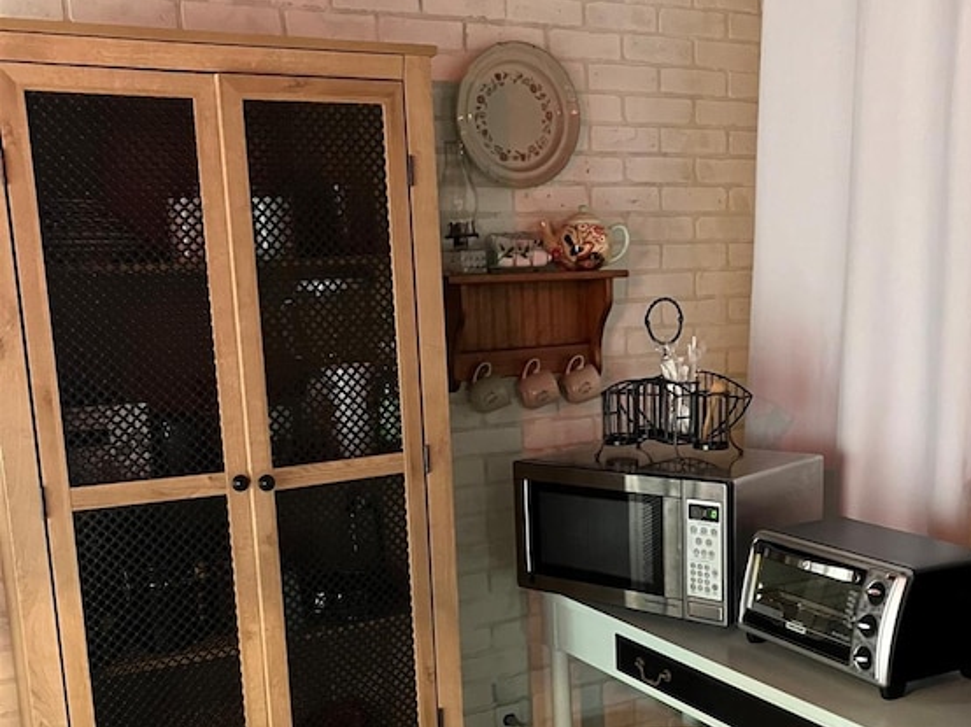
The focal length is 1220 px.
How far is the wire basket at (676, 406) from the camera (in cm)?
268.8
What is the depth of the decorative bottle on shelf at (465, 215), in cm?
274.2
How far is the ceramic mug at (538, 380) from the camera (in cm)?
286.3
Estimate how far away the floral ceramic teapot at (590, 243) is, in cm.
282.6
